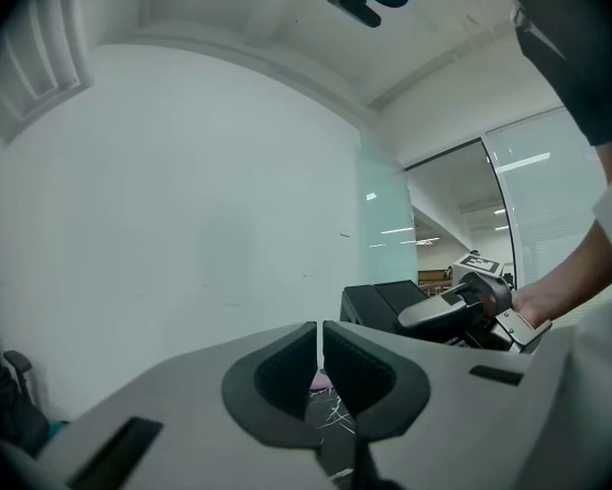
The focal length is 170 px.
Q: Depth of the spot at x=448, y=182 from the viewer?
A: 213.1 centimetres.
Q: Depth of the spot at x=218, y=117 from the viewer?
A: 72.2 centimetres.
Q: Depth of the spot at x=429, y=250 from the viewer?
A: 406.2 centimetres.
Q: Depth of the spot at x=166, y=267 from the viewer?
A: 56.6 centimetres.
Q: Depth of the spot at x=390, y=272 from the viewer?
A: 123.0 centimetres.
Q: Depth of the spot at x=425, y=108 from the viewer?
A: 127.5 centimetres.
